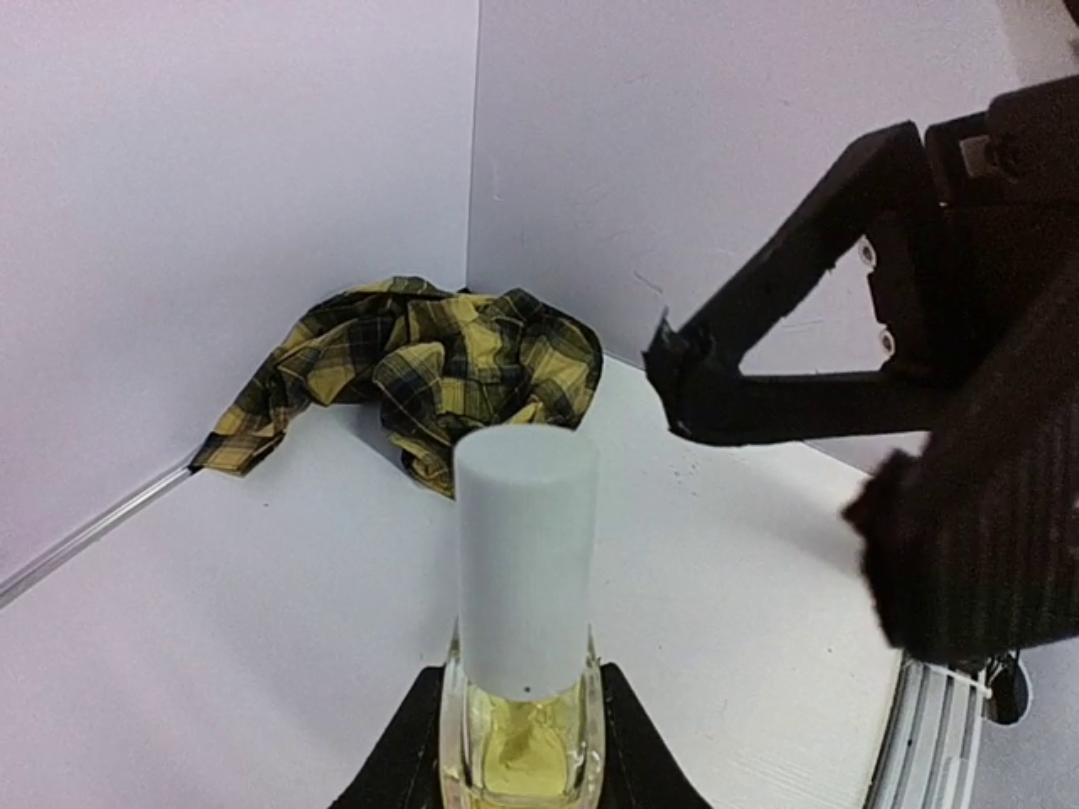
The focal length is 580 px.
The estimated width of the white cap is 0.015 m.
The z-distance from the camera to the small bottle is 0.069 m.
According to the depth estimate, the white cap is 0.059 m from the camera.
